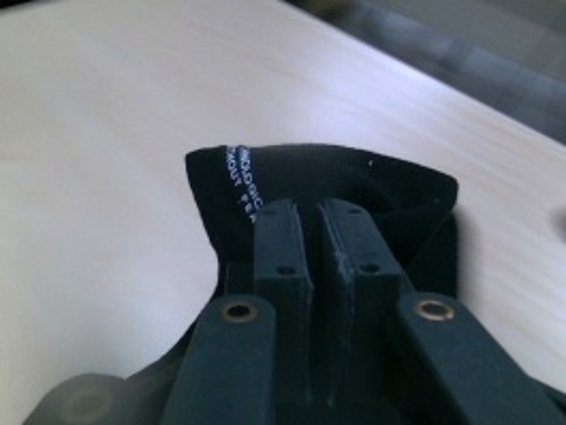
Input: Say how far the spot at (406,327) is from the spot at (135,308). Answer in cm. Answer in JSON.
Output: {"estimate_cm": 21.3}
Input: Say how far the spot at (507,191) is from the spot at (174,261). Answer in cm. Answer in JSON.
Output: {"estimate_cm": 24.5}
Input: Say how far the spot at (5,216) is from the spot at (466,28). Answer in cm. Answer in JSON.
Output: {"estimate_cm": 90.9}
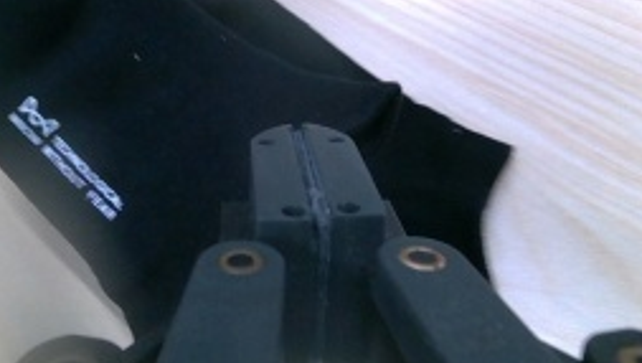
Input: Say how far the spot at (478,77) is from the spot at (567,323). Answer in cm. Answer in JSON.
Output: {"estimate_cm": 9.0}
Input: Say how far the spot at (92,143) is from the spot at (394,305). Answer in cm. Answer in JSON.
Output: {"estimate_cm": 13.4}
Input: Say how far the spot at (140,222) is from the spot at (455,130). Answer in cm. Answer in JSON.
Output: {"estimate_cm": 11.2}
